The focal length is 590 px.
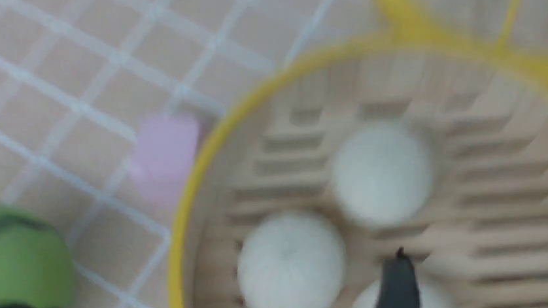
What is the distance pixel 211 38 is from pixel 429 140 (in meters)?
0.163

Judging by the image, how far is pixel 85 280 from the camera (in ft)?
1.106

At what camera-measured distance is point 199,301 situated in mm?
286

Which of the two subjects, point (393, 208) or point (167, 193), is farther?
point (167, 193)

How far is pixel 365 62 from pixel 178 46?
14.5cm

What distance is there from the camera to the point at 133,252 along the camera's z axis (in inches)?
13.38

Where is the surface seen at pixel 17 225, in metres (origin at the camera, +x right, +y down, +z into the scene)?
(-0.119, 0.033, 0.289)

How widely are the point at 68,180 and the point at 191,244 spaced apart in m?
0.118

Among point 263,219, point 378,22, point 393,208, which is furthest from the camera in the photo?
point 378,22

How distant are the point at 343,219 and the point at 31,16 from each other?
26.7cm

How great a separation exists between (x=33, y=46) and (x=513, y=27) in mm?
307

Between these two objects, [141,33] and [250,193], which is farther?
[141,33]

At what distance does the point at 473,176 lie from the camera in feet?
0.997

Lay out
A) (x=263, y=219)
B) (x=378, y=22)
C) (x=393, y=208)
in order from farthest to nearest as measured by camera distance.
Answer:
(x=378, y=22)
(x=263, y=219)
(x=393, y=208)

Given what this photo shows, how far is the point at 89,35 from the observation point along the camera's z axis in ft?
1.337

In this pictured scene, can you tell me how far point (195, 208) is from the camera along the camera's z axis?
28.7 cm

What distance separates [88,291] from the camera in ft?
1.097

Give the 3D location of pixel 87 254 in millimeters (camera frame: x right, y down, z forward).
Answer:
(-104, 56, 343)

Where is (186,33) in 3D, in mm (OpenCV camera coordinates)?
(-57, -79, 396)

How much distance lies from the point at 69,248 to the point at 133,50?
0.437 ft

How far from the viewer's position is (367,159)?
27.2cm

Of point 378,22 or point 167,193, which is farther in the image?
point 378,22

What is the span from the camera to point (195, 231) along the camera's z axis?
29.0 cm
